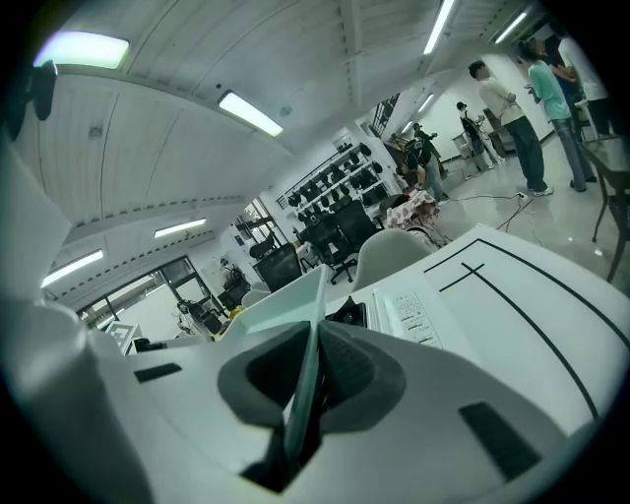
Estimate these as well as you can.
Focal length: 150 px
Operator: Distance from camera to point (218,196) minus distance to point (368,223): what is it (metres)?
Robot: 0.88 metres
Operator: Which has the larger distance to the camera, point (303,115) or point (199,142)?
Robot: Point (303,115)
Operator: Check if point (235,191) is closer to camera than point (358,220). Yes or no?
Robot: No
